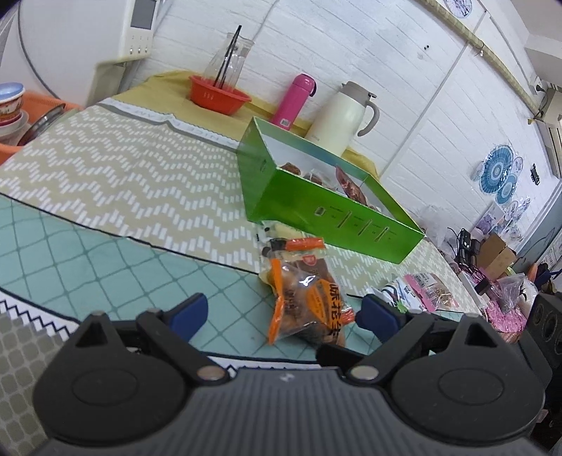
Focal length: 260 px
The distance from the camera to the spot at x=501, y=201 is 122.8 centimetres.
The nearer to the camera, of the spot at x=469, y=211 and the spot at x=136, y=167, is the spot at x=136, y=167.
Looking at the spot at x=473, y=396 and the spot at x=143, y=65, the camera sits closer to the spot at x=473, y=396.
